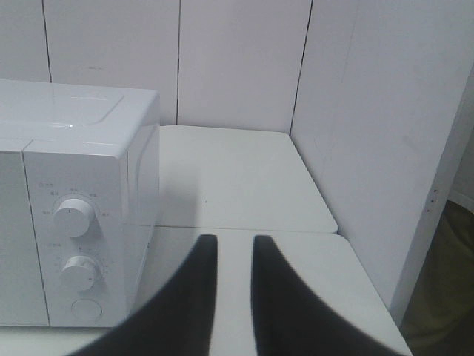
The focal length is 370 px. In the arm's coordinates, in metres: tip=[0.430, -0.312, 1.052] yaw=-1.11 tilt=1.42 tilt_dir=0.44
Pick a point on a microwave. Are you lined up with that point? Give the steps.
Microwave: at (75, 223)
Where the gripper would land, going straight down: below the picture
Offset right in the picture ≈ -0.141 m
Offset up in the picture ≈ 0.214 m
Picture right, in the arm's axes = (cos(yaw), sin(yaw)) = (cos(-1.11), sin(-1.11)) = (0.445, -0.896)
Picture up, in the arm's axes = (-sin(yaw), cos(yaw)) = (0.896, 0.445)
Move = offset right × picture right + offset up × picture up = -0.141 × (0.445, -0.896) + 0.214 × (0.896, 0.445) = (0.129, 0.222) m
Target = tip + move = (0.430, -0.312) + (0.129, 0.222) = (0.559, -0.090) m
Distance to move = √(0.129² + 0.222²) = 0.257 m
Lined up (within 0.02 m)? 0.257 ≥ 0.02, so no
